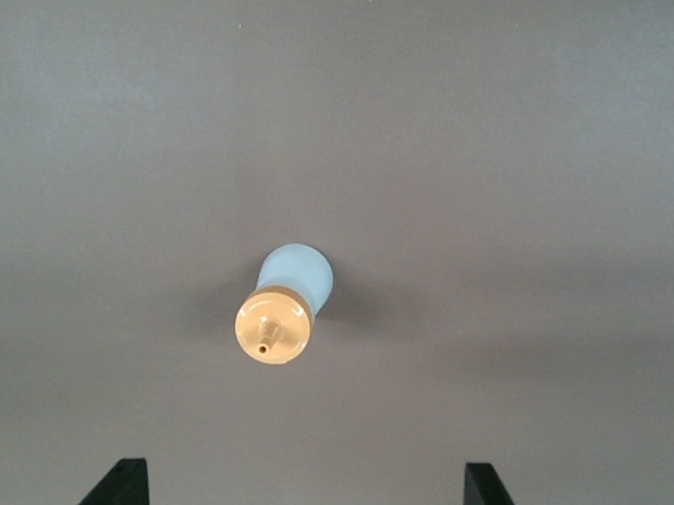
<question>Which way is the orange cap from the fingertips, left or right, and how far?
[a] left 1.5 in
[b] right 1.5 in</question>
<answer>a</answer>
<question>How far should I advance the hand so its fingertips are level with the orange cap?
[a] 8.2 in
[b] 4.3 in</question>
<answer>a</answer>
